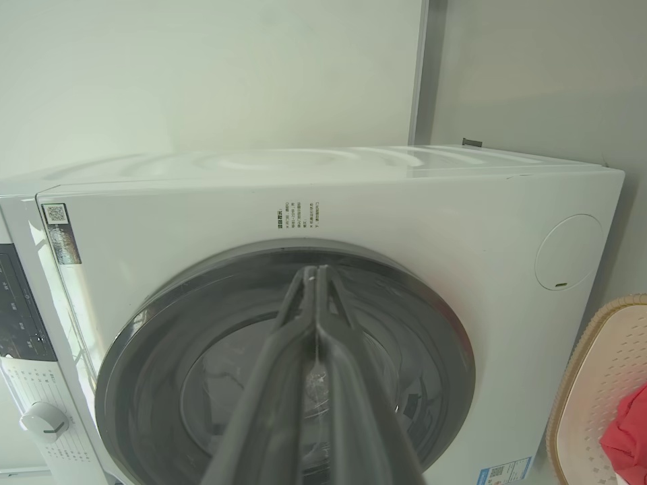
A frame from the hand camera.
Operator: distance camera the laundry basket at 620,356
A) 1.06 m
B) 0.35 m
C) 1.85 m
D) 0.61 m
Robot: B
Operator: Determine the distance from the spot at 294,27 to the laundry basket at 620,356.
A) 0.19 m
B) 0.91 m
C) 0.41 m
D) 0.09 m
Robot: B
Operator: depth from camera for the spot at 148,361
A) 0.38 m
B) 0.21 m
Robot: A
